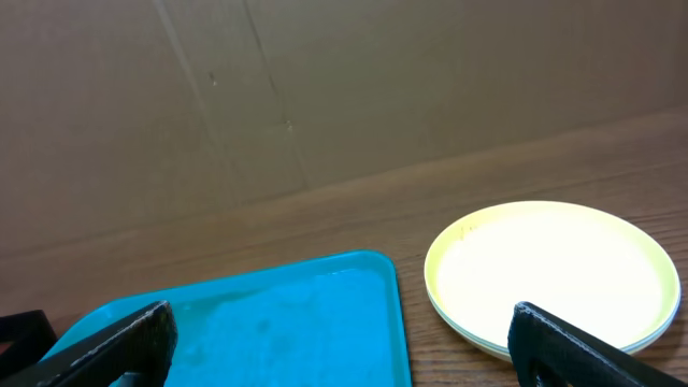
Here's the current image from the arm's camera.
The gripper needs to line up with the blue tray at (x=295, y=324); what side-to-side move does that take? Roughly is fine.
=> 2 inches left
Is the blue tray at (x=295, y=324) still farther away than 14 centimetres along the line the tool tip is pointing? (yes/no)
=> yes
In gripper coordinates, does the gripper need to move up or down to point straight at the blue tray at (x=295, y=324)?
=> down
